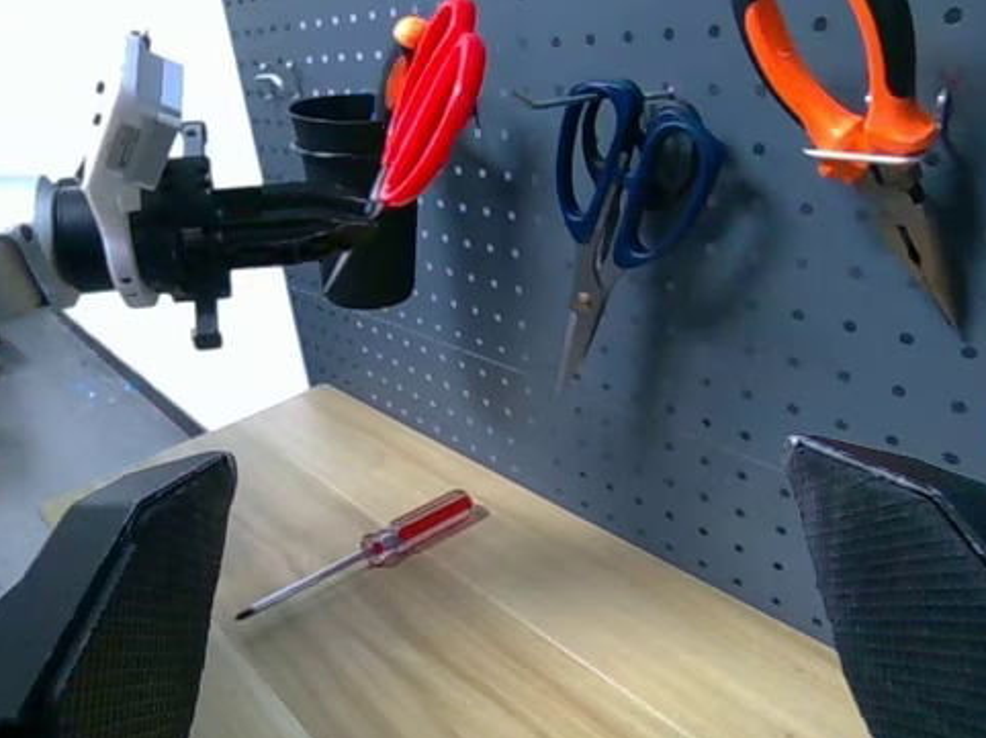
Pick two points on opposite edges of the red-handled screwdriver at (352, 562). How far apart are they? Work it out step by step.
Real size ≈ 16.5 cm
Edge pixels: (260, 612), (472, 499)
Size in the image = √((472 − 260)² + (612 − 499)²) = 240 px
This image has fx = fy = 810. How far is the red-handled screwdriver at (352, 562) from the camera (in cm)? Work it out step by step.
Distance = focal length × real size / size in the image = 810 × 16.5 / 240 = 55.7 cm
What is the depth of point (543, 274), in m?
0.491
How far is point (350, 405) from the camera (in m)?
0.765
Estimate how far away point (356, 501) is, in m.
0.612
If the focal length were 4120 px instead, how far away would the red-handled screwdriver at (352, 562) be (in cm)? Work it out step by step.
Distance = focal length × real size / size in the image = 4120 × 16.5 / 240 = 283.2 cm
